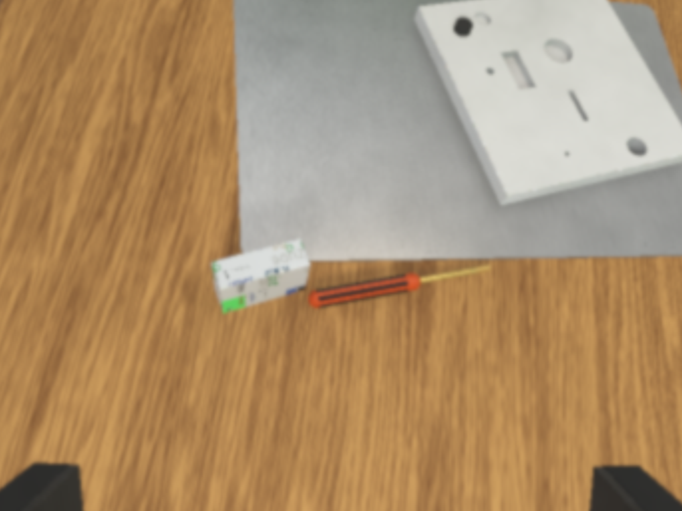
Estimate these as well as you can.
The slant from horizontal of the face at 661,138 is 0 deg.
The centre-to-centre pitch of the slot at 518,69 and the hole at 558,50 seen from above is 5 centimetres.
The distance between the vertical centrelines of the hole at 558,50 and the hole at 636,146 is 10 centimetres.
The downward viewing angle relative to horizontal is 63 deg.
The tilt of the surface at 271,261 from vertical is 89 deg.
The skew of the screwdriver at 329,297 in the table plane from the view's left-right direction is 14 deg.
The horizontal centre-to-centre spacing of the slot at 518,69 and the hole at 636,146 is 11 centimetres.
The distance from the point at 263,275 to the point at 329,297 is 5 centimetres.
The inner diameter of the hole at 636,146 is 2 centimetres.
